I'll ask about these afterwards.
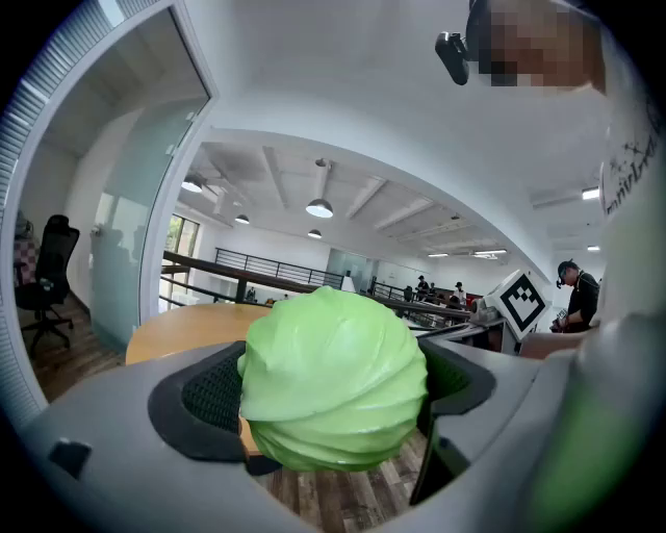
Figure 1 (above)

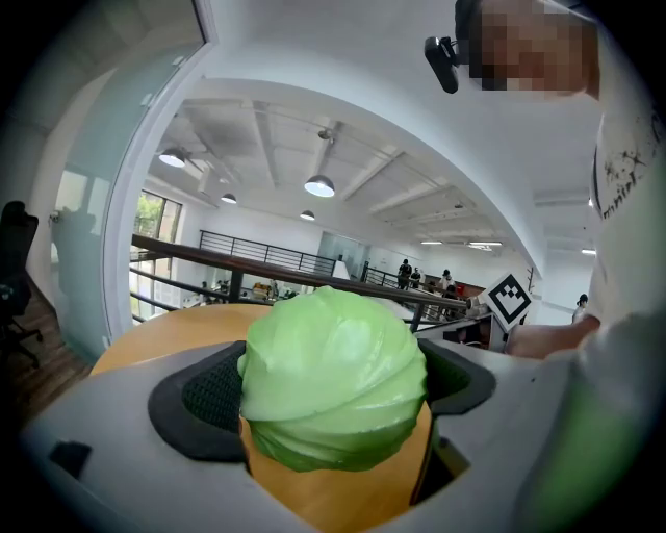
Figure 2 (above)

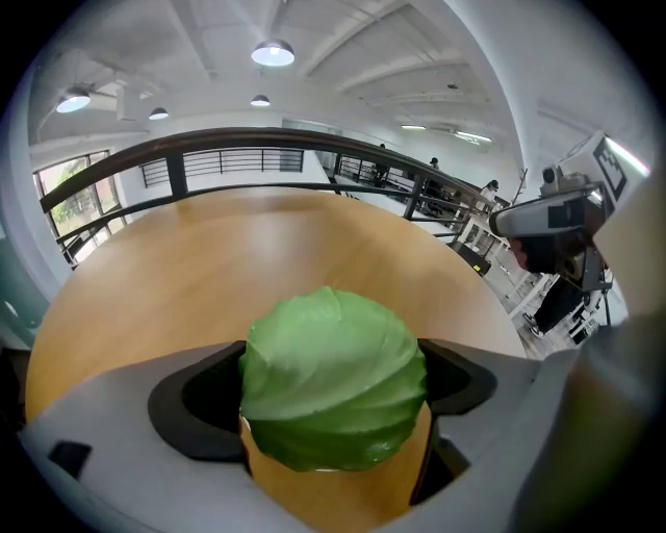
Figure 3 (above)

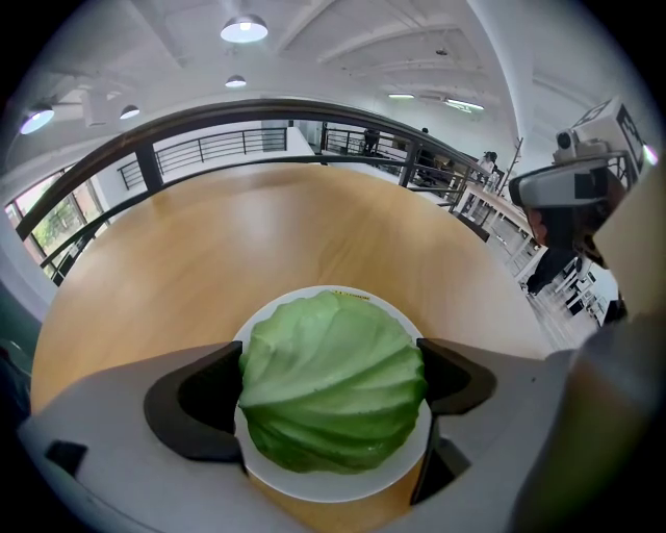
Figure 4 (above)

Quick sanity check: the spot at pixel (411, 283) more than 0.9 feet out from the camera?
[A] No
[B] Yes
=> [A]
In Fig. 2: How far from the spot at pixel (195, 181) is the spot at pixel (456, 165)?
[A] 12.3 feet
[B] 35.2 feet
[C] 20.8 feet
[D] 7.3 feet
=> [C]
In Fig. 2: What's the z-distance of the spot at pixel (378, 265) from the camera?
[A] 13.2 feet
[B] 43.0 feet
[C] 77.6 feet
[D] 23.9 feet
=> [D]
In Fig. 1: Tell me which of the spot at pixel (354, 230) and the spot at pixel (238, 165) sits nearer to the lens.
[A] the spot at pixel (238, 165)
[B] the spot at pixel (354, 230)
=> [A]
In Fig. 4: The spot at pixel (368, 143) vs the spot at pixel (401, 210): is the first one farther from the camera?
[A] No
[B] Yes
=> [B]
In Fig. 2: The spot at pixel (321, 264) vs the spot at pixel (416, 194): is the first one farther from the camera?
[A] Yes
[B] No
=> [A]
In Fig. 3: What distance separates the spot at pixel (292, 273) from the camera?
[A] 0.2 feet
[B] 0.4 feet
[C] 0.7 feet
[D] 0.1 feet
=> [C]
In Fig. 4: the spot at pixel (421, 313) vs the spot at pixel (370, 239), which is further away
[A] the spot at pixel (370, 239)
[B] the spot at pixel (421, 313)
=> [A]
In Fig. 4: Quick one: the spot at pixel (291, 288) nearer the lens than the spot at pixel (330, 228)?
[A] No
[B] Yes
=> [B]
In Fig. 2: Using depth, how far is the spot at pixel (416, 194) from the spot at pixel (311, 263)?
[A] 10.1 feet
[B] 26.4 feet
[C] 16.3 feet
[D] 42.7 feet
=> [C]
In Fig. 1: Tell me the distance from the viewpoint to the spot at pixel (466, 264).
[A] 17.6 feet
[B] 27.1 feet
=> [A]
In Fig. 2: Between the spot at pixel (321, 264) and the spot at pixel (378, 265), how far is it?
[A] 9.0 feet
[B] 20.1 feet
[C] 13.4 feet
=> [A]
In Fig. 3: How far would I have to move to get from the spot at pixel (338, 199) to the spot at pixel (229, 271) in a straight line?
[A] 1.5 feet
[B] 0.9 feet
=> [A]
